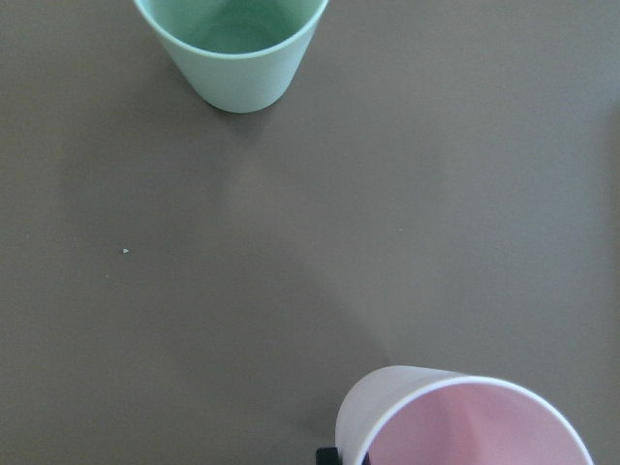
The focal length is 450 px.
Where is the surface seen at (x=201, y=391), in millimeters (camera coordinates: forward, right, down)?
(225, -54, 78)

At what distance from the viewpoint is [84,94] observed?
9.17 inches

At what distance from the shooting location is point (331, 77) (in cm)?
24.9

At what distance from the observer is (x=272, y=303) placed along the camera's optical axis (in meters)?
0.233

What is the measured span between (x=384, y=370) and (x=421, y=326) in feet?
0.105

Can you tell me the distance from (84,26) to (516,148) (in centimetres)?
24.5

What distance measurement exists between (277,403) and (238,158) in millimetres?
128

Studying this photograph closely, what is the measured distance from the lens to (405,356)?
238mm

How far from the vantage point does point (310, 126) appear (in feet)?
0.803

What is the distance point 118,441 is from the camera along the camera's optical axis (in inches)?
8.61

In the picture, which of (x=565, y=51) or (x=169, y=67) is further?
(x=565, y=51)

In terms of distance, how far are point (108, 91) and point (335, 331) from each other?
0.172 m

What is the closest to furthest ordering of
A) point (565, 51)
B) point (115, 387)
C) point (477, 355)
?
1. point (115, 387)
2. point (477, 355)
3. point (565, 51)

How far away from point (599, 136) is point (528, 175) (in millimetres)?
52

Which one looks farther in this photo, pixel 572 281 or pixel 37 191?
pixel 572 281

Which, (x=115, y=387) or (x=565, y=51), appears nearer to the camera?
(x=115, y=387)

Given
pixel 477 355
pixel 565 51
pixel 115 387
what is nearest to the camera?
pixel 115 387

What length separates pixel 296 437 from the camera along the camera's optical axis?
0.749 feet

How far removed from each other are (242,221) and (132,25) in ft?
0.394

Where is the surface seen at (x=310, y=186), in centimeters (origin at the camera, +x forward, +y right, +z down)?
(24.2, 0.0, -2.6)

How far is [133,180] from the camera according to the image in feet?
0.759

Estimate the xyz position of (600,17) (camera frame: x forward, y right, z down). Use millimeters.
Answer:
(271, 175, -132)

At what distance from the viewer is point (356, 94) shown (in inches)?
9.81
